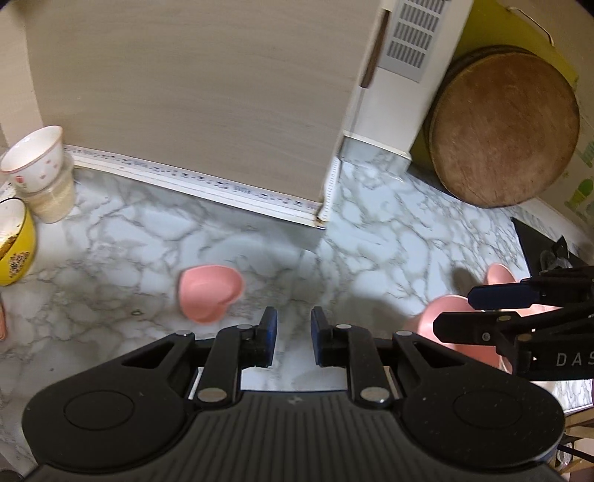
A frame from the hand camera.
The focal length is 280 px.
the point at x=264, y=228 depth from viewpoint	34.5 centimetres.
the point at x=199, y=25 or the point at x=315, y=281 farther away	The point at x=315, y=281.
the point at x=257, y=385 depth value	24.9 centimetres.
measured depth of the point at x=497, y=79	30.0 centimetres.
